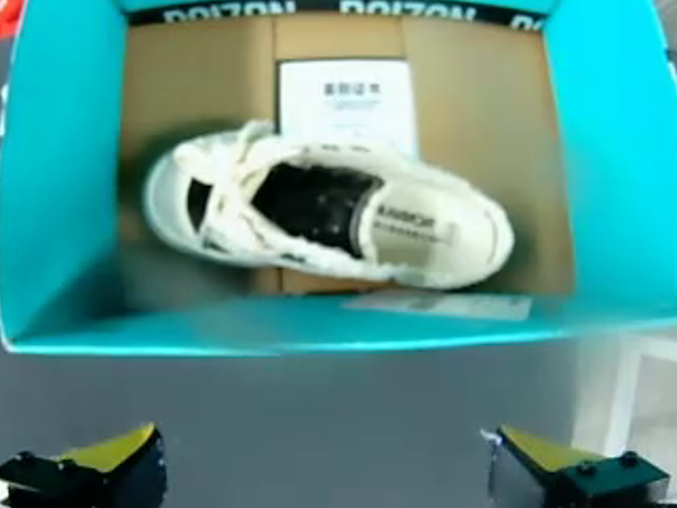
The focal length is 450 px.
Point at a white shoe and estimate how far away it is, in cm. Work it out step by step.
Location: (254, 197)
Edges: (321, 273), (337, 141)
Size in the image = √((337 - 321)² + (273 - 141)²) = 133 px
True size ≈ 7.9 cm
Distance from the camera = focal length · true size / size in the image = 450 · 7.9 / 133 = 26.7 cm
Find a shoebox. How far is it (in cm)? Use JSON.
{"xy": [159, 34], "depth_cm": 33.5}
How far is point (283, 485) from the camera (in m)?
0.350
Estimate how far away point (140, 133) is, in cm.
33.9
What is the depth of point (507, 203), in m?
0.340
